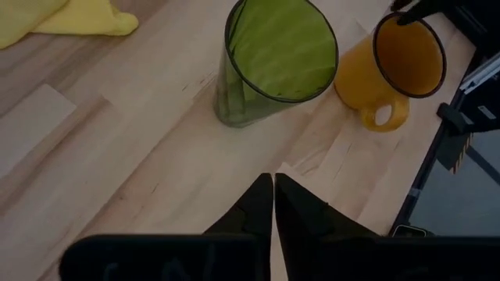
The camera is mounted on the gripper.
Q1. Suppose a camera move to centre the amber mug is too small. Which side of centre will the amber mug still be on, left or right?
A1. right

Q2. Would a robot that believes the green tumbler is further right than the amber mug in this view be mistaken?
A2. yes

